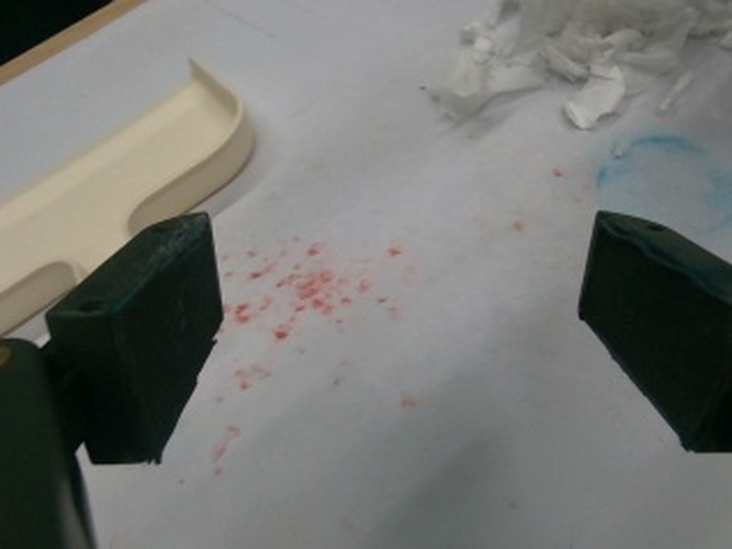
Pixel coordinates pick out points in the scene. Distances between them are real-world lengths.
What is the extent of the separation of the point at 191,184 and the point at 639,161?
180 mm

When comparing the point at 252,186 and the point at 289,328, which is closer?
the point at 289,328

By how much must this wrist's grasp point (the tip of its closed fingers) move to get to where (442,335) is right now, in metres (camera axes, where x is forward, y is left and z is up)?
(0.053, -0.018, -0.024)

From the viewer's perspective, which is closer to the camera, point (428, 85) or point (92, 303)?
point (92, 303)

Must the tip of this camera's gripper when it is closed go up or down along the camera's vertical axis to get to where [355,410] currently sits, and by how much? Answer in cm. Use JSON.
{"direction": "down", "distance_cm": 4.7}

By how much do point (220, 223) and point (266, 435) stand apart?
3.95 inches

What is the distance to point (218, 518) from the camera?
145 mm

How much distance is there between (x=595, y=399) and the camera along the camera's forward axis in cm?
13.8

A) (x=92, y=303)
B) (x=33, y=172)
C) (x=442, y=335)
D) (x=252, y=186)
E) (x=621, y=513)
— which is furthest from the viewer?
(x=33, y=172)

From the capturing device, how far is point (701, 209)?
0.536ft

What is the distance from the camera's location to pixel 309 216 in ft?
0.677

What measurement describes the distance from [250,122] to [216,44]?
3.96 inches

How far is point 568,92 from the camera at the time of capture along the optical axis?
21.0 cm

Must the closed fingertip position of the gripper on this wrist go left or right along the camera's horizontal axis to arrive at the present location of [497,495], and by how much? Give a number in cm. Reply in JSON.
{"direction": "right", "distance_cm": 2.8}

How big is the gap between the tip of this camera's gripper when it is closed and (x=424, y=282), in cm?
6.8

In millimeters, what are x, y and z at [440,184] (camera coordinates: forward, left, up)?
(199, -30, 36)

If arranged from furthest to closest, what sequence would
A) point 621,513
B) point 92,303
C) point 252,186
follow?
1. point 252,186
2. point 621,513
3. point 92,303

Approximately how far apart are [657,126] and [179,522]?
0.216 meters

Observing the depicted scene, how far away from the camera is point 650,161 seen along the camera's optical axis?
0.588ft

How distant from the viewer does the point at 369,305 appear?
0.174 metres

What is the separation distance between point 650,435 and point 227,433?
0.124m

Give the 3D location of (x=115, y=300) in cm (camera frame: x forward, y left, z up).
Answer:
(6.7, 3.4, -0.4)

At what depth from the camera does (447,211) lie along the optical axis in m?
0.190

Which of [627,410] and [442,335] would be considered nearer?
[627,410]

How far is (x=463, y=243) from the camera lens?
17.9 centimetres

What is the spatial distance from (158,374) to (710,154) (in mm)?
193

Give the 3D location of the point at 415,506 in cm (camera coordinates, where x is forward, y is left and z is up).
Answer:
(13.4, -1.3, -6.3)
